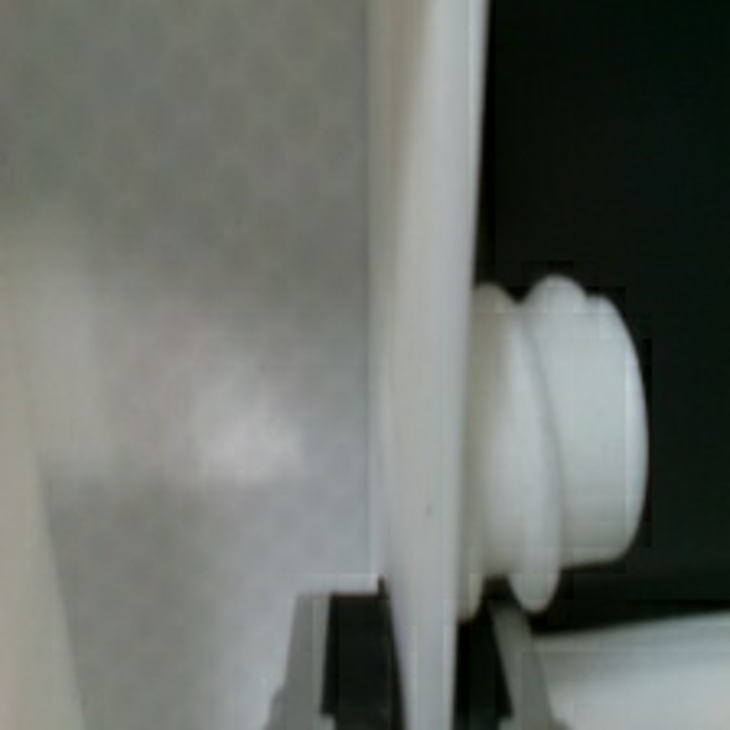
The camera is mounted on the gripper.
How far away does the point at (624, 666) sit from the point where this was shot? 0.12m.
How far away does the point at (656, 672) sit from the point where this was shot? 0.12m.
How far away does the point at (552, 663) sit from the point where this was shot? 0.12m.
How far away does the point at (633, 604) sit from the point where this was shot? 0.13m.
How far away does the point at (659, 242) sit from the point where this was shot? 0.11m.
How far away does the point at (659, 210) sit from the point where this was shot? 0.11m.
